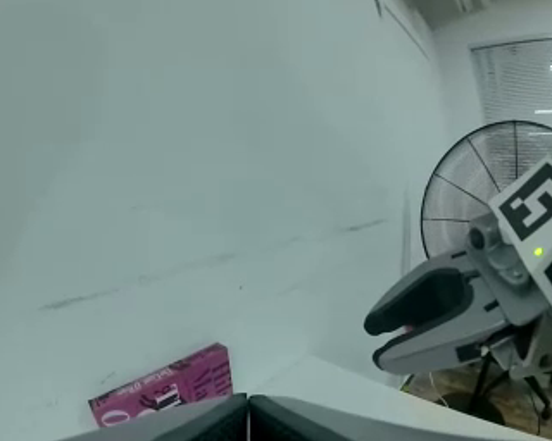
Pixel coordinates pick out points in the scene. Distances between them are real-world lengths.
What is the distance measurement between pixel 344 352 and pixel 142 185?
750 mm

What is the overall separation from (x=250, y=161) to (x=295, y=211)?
0.524ft

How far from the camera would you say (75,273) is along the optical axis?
0.283 metres

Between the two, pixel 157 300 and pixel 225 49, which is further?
pixel 225 49

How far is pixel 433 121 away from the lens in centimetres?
161.9

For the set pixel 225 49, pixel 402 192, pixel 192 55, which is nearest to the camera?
pixel 192 55

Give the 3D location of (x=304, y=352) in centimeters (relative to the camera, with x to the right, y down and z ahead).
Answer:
(7.9, 33.7, 61.7)

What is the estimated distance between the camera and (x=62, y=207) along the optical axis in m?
0.279

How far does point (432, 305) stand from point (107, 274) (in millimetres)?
396

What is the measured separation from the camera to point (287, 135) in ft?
1.916

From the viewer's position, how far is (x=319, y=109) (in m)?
0.680

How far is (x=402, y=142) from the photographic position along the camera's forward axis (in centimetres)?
112.7

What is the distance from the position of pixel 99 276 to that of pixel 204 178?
0.756ft

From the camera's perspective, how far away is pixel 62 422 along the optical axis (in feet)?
0.765

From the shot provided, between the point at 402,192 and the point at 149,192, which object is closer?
the point at 149,192

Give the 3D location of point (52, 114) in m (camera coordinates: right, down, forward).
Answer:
(-0.289, -0.154, 0.271)

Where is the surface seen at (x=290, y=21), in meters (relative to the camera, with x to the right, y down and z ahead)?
(0.048, -0.524, 0.620)

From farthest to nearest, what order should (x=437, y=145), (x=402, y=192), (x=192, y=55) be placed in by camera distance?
1. (x=437, y=145)
2. (x=402, y=192)
3. (x=192, y=55)

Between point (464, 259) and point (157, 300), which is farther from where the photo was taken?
point (157, 300)

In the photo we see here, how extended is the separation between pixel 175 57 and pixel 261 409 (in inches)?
19.86

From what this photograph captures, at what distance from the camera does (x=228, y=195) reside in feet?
1.537

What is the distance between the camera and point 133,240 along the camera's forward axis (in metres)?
0.345

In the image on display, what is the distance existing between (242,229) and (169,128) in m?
0.219
